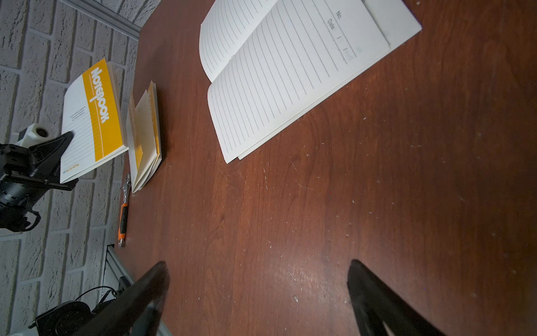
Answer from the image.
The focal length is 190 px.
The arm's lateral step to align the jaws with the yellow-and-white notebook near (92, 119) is 32.4 cm to the left.
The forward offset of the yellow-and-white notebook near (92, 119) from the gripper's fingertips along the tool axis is 29.1 cm.
